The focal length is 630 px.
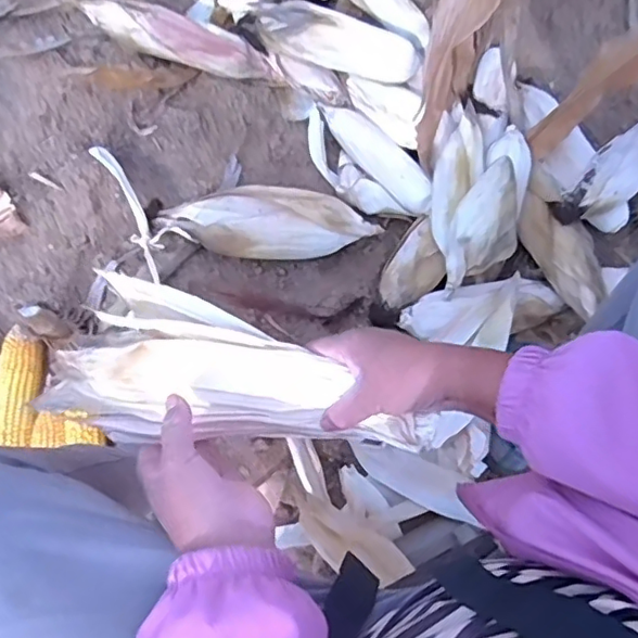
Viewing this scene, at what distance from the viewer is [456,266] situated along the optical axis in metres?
0.842

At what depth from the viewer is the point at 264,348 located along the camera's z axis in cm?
47.9

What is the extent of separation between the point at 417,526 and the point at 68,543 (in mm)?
478

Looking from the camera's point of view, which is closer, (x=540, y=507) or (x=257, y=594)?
(x=257, y=594)

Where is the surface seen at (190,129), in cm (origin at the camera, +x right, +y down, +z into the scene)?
(-19.1, -28.1, 92.9)

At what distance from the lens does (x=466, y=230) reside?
813 millimetres

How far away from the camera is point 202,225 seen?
826mm

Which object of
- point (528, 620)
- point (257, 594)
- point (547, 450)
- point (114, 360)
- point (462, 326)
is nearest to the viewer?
point (528, 620)

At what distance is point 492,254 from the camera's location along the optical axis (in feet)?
2.659

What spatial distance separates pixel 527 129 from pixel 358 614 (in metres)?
0.759

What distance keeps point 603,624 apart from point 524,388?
144 mm

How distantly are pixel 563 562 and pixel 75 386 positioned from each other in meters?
0.353

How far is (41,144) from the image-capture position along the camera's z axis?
0.882 metres

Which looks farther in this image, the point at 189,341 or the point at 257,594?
the point at 189,341

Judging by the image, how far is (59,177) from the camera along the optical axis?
2.857ft

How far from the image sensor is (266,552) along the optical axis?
0.375 metres

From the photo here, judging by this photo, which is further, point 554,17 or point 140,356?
point 554,17

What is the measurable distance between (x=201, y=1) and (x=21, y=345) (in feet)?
2.119

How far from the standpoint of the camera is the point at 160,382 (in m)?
0.474

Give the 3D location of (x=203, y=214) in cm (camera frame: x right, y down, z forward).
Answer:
(-15.3, -13.9, 82.8)

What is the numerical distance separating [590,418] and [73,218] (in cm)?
73.8

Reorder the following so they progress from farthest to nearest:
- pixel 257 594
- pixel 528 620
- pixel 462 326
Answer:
pixel 462 326 > pixel 257 594 > pixel 528 620

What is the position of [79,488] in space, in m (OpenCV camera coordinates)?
(-0.163, 0.115, 0.426)
